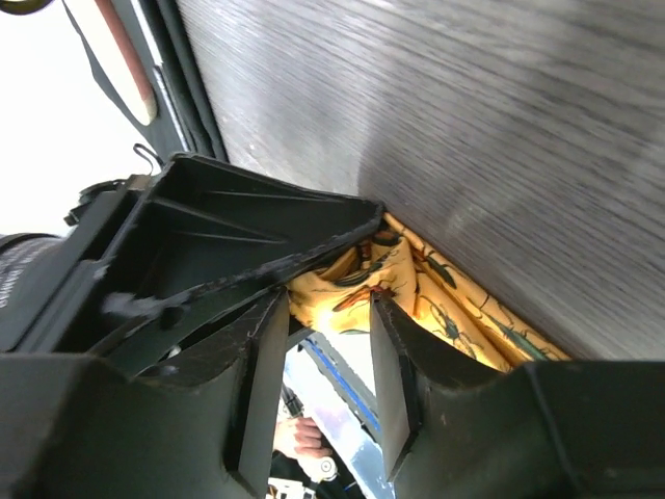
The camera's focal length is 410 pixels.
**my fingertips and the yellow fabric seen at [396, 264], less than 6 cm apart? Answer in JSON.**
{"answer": true}

